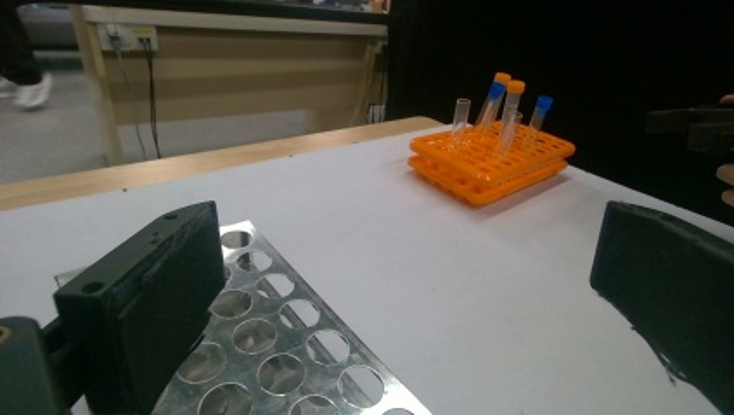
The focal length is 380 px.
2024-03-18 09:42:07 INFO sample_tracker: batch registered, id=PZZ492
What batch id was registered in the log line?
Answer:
PZZ492
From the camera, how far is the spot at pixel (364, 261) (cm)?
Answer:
33.8
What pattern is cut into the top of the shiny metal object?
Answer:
It has rows of round holes cut into it.
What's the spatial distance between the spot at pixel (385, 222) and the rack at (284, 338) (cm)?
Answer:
24.1
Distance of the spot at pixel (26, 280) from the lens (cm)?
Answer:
26.9
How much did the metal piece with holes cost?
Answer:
The photo can't tell that.
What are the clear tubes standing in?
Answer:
They are standing in an orange rack on the white surface.
